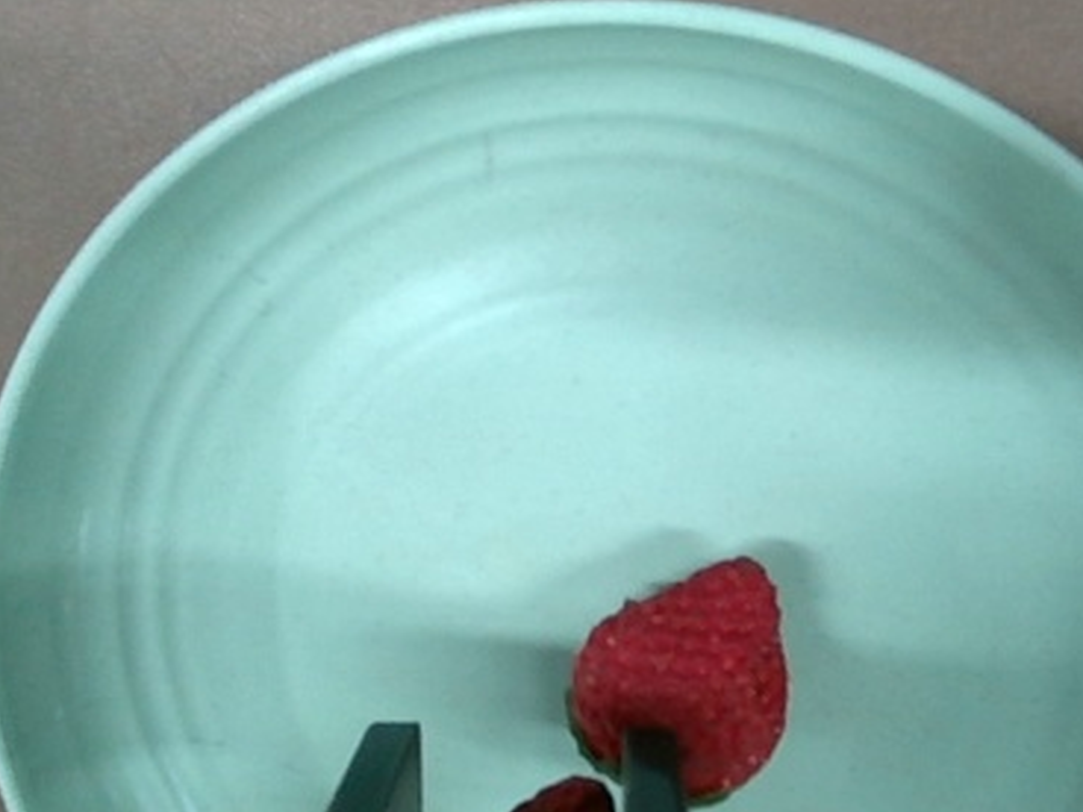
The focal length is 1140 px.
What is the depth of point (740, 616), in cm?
16.8
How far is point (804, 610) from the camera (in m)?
0.181
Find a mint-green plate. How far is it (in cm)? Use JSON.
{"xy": [534, 310], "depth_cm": 17.6}
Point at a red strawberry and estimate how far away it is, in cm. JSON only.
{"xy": [690, 657], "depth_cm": 16.3}
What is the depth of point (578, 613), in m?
0.187
